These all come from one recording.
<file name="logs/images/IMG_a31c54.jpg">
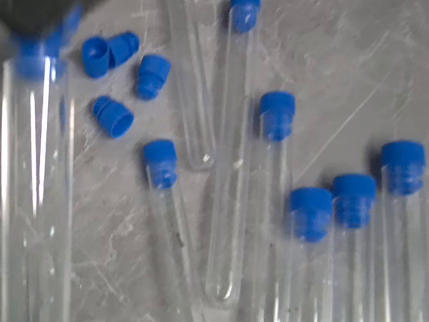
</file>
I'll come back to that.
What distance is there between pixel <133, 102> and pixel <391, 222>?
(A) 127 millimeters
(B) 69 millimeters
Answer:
(A) 127 millimeters
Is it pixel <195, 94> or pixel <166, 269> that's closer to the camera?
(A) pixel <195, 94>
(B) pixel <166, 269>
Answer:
(B) pixel <166, 269>
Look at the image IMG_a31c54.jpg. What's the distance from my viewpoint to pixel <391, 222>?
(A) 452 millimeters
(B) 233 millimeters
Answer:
(B) 233 millimeters
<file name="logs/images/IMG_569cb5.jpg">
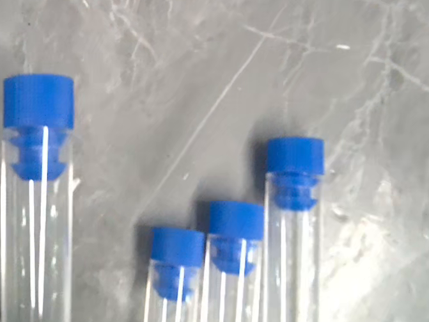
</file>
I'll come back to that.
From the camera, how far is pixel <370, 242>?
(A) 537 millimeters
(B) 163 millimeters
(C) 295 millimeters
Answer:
(B) 163 millimeters
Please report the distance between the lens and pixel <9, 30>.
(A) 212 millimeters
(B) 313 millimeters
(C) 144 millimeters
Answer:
(C) 144 millimeters
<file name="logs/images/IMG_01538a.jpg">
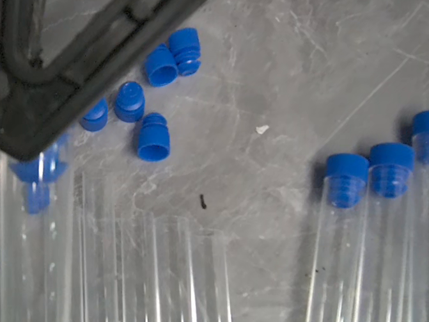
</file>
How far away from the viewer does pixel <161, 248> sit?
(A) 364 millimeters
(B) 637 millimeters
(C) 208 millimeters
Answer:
(C) 208 millimeters
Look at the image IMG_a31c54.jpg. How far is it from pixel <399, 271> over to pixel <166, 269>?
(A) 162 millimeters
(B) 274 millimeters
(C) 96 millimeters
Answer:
(C) 96 millimeters
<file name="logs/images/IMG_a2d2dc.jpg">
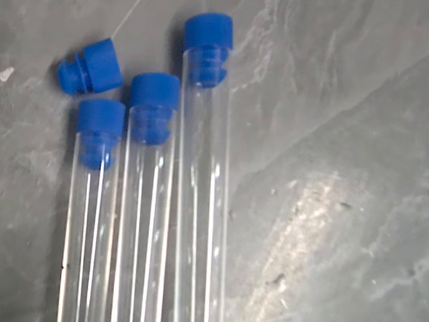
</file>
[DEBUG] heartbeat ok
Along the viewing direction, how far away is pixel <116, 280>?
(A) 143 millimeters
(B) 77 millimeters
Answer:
(A) 143 millimeters
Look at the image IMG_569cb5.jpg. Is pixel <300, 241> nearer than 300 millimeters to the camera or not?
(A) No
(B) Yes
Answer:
(B) Yes
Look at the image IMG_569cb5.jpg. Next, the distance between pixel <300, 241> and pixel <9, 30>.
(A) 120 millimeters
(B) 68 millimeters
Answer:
(A) 120 millimeters
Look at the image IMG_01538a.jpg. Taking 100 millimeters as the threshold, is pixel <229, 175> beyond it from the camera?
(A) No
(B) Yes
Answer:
(B) Yes
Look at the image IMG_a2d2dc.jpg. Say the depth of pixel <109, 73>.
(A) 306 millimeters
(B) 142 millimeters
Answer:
(B) 142 millimeters
